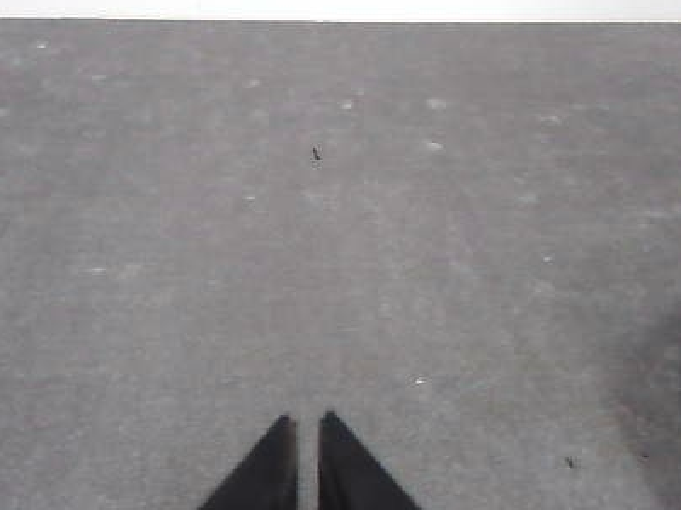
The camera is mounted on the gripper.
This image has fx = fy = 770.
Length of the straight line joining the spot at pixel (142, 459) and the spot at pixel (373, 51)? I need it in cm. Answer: 46.5
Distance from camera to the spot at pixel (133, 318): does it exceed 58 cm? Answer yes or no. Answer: no
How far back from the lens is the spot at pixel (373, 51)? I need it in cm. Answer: 65.4
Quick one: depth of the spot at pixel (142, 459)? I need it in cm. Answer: 27.1
